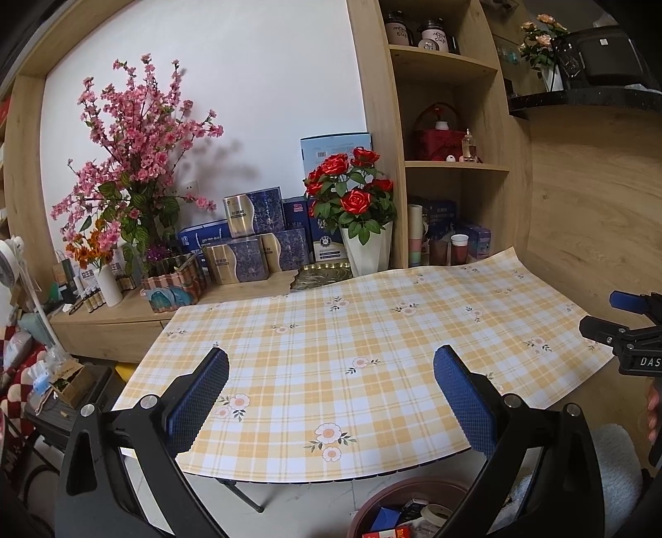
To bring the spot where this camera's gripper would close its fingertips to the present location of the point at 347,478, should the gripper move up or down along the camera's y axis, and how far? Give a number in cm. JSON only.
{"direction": "down", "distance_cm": 23.7}

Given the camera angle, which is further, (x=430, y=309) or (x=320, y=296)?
(x=320, y=296)

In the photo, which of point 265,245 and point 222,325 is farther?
point 265,245

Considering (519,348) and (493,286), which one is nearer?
(519,348)

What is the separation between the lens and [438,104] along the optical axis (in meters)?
0.80

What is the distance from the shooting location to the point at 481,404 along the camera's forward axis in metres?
0.07

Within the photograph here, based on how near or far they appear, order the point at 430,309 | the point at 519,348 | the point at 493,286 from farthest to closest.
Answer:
1. the point at 493,286
2. the point at 430,309
3. the point at 519,348

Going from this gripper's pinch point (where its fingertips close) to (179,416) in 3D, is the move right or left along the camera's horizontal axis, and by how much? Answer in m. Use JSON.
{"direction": "left", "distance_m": 0.048}

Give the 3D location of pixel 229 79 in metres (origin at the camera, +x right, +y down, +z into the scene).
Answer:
(-0.433, -0.849, 0.799)

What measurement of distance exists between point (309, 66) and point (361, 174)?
2.102ft

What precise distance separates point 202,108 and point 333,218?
2.655 feet

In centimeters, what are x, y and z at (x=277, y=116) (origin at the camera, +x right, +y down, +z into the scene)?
(-21.4, -65.6, 89.4)

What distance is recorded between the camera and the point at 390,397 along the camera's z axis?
0.39 m

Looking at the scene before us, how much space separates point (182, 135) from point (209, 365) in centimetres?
98.1

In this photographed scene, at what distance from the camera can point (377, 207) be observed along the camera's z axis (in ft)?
2.41

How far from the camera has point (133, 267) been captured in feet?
3.09

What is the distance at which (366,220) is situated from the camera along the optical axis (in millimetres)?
720

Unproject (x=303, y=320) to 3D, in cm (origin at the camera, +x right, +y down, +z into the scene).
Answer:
(-6.3, 11.4, 62.9)

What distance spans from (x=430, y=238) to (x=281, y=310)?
0.69 metres

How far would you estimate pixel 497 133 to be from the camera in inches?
25.87

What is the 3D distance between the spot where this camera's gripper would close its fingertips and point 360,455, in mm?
277

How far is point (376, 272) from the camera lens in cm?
82.4

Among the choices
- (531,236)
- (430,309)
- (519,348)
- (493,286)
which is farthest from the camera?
(531,236)

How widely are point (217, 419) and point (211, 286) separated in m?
0.69

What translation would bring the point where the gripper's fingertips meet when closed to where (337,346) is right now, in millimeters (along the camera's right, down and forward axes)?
(18, 115, 396)

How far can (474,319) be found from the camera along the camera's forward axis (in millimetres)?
535

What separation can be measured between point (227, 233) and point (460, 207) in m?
1.04
